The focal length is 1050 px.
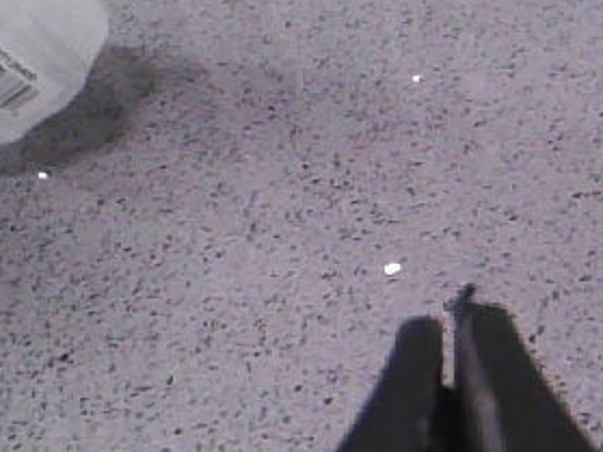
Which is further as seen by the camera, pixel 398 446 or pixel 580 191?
pixel 580 191

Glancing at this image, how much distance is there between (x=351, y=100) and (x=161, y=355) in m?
0.117

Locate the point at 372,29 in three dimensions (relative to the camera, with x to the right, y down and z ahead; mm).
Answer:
(27, -77, 414)

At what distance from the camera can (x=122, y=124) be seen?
0.411 meters

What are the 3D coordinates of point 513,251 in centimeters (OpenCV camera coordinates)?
(6.4, 0.8, 31.7)

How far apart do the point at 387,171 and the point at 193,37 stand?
128 millimetres

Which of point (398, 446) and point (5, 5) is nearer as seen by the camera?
point (398, 446)

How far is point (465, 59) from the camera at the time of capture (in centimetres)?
38.6

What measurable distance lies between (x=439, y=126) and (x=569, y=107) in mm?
46

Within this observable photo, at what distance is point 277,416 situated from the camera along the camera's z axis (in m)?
0.300

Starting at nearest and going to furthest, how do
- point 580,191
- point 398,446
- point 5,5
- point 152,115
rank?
point 398,446 → point 580,191 → point 5,5 → point 152,115

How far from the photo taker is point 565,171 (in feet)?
1.096

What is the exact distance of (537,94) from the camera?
1.190 ft

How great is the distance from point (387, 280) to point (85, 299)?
0.320 feet

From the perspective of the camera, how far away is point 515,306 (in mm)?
303

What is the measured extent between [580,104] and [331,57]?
10.3cm

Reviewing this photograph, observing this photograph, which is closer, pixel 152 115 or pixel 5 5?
pixel 5 5

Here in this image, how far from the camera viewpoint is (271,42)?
1.396 ft

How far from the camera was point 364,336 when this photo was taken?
1.019 ft

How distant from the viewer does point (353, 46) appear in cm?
40.9

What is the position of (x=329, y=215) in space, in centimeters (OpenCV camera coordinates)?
(0.9, -0.3, 34.8)

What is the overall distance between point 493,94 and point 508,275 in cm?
8.4

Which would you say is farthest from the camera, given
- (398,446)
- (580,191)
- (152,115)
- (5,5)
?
(152,115)
